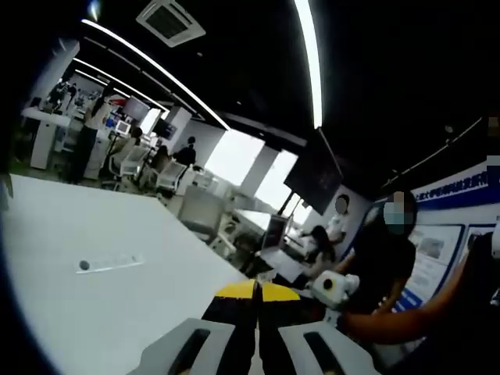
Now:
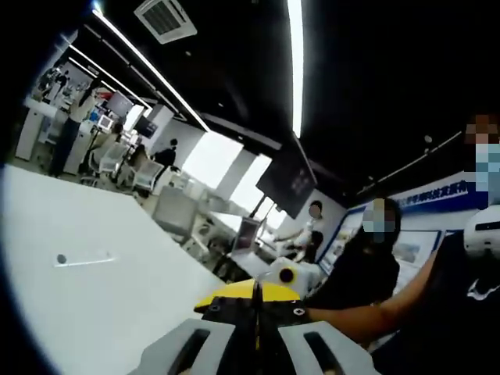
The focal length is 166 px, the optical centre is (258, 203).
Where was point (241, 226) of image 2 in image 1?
[270, 223]
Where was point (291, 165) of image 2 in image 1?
[316, 160]
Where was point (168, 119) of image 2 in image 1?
[186, 120]
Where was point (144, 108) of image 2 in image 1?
[161, 111]
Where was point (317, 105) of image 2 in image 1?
[336, 98]
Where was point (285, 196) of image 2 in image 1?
[313, 192]
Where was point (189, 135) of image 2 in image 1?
[209, 135]
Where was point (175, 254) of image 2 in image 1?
[201, 254]
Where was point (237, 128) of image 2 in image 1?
[259, 125]
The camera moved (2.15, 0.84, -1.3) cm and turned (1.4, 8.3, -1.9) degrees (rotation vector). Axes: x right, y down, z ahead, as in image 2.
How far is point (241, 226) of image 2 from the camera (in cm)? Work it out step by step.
In image 1: (270, 223)
Lens distortion: small
With the camera's turn undone = (270, 223) rotated by (-1.4, -8.3, 1.9) degrees = (245, 227)
Shift in x = 245 - 241 = 4 px, too small to triangulate
Estimated depth: about 94.0 cm
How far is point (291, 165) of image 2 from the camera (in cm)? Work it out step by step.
In image 1: (316, 160)
Lens distortion: small
With the camera's turn undone = (316, 160) rotated by (-1.4, -8.3, 1.9) degrees = (291, 167)
Shift in y = 167 - 165 = 2 px, too small to triangulate
Estimated depth: about 90.4 cm
